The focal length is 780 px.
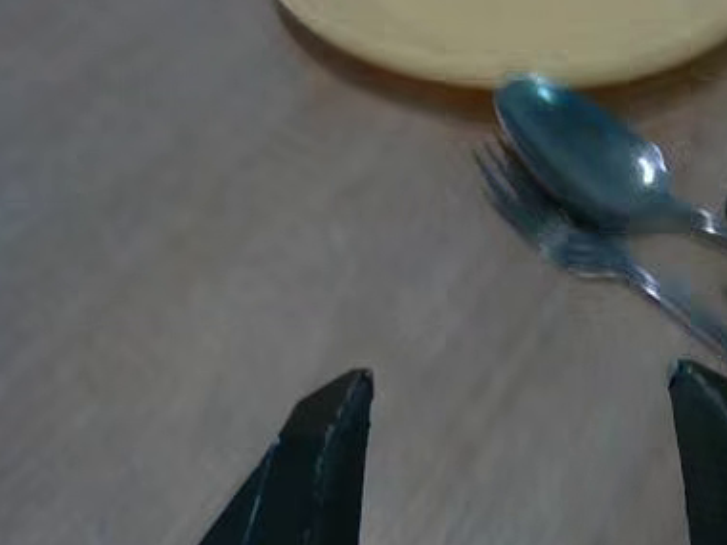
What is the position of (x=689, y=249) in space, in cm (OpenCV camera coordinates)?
(9.4, -0.7, 21.6)

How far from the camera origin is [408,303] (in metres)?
0.217

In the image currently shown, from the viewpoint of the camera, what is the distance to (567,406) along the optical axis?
0.633ft

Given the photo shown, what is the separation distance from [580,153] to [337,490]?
0.173m

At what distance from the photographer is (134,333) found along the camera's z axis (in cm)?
22.0

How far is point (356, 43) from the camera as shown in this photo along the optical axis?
267mm

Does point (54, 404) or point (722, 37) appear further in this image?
point (722, 37)

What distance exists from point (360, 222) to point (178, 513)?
0.096 metres

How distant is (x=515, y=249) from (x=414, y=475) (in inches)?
2.94

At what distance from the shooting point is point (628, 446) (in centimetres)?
18.5

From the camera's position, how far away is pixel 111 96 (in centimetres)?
28.2

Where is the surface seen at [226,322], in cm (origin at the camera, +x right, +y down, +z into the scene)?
(-3.7, 1.4, 21.9)

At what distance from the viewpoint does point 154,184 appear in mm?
254

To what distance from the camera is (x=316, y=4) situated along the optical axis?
0.283m

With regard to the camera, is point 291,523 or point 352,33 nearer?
point 291,523

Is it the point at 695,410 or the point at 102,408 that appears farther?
the point at 102,408
